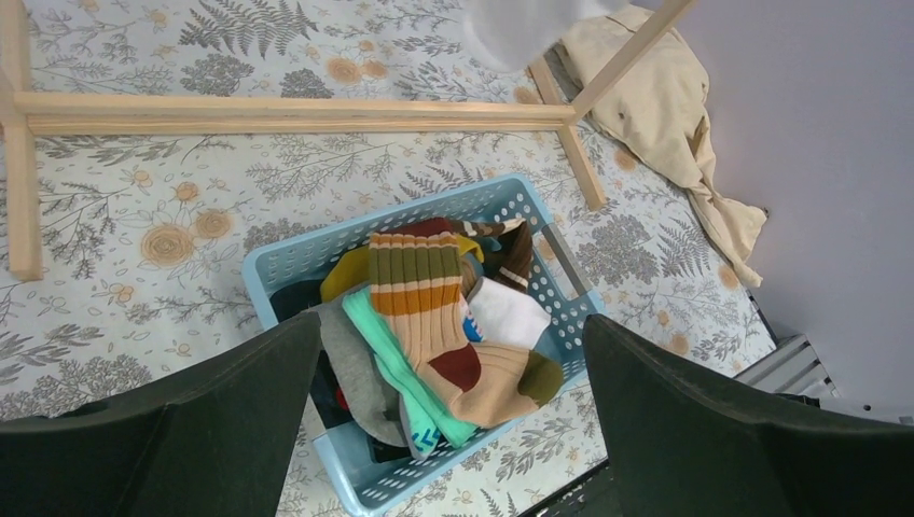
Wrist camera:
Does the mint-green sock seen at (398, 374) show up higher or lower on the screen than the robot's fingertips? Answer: Lower.
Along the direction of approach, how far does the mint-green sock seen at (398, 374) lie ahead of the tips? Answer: 8.6 centimetres.
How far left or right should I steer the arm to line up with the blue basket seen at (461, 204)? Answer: Right by 0.4 centimetres.
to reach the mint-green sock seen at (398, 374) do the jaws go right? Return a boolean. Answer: False
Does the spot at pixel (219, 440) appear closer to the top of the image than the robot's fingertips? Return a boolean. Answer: False.
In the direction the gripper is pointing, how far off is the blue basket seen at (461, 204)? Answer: 27.1 centimetres.
